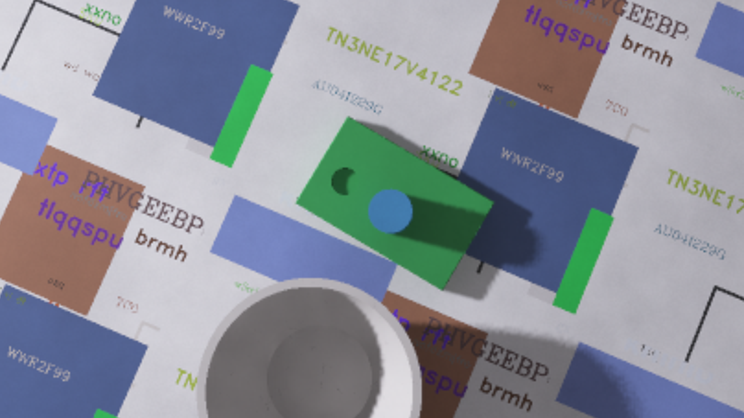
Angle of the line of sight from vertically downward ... 4 degrees
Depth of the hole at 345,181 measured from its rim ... 0.3 centimeters
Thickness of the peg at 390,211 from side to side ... 1.9 centimeters
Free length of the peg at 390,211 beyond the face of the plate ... 1.7 centimeters
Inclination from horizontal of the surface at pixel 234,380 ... 62 degrees
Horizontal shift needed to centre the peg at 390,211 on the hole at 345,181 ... 2.5 centimeters
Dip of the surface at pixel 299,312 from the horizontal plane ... 59 degrees
